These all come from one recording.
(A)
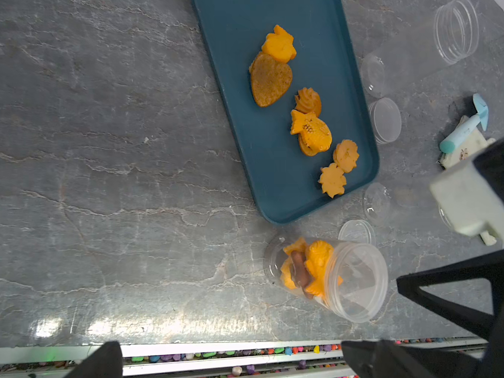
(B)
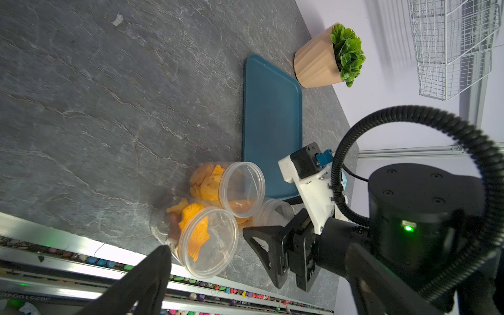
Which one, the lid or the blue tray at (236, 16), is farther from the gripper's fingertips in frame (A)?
The lid.

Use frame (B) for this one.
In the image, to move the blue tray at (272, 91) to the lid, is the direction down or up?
Down.

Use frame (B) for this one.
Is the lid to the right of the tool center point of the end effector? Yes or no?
No.

